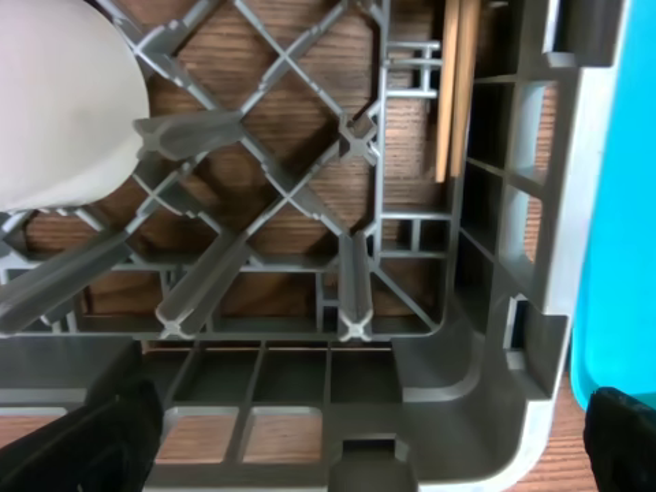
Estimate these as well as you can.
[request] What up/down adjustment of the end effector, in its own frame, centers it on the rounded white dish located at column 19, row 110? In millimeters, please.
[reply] You'd move 55mm up.
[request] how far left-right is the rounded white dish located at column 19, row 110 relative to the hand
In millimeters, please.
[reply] Looks like 87mm left.
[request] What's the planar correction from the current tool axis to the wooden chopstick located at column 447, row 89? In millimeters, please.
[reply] It's 29mm right and 51mm up.
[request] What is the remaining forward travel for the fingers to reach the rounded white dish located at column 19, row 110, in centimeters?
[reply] 4.1cm forward.
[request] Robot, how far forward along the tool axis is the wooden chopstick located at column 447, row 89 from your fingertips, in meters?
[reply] About 0.114m along the axis.
